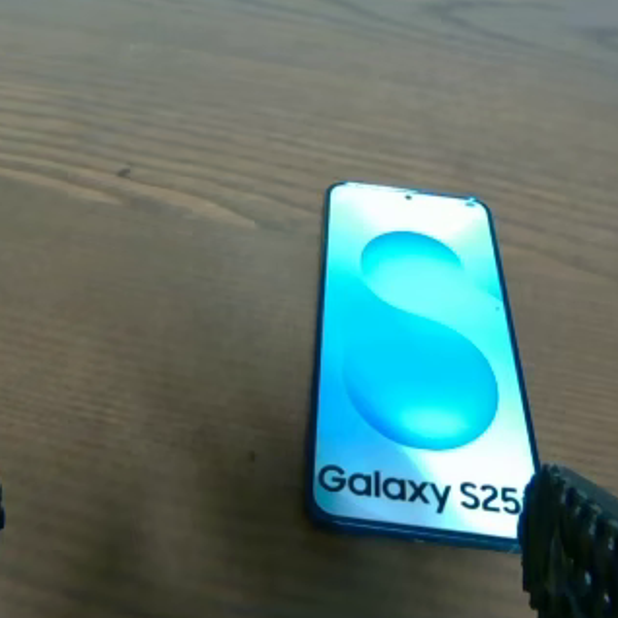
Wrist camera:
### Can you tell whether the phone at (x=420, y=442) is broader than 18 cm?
no

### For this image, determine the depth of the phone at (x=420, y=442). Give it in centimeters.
about 20 cm

